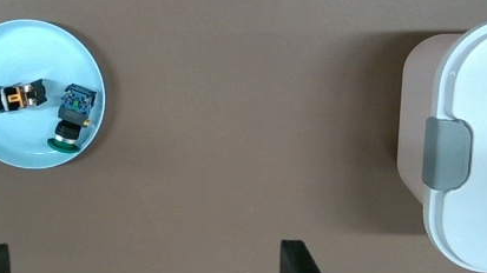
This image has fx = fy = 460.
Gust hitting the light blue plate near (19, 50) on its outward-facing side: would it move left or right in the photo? right
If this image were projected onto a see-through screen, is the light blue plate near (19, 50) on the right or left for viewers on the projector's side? left
